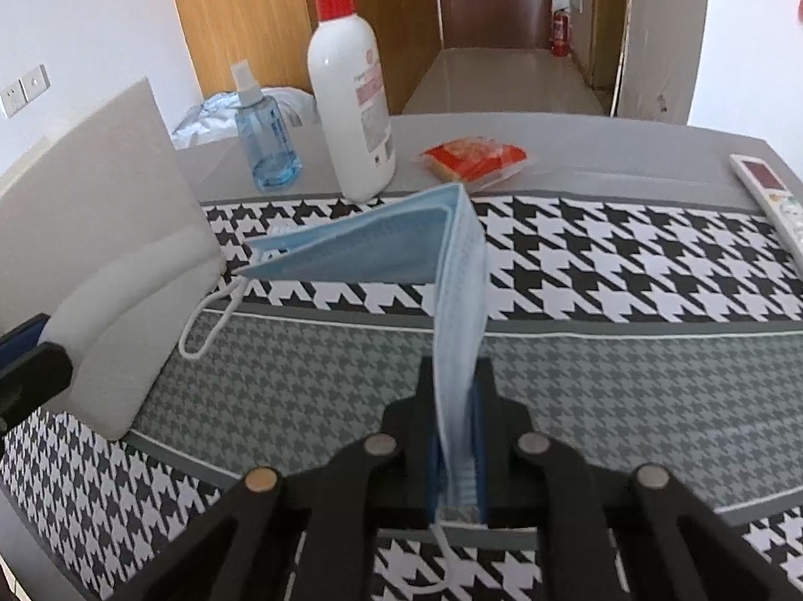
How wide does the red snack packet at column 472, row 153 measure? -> 7.7 centimetres
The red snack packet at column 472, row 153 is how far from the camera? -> 30.7 centimetres
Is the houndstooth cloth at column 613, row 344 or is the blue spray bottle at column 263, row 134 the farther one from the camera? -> The blue spray bottle
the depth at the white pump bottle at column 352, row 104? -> 25.3 centimetres
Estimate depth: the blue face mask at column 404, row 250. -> 12.8 centimetres
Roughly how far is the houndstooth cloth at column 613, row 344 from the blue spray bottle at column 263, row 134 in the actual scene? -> 32.6 centimetres
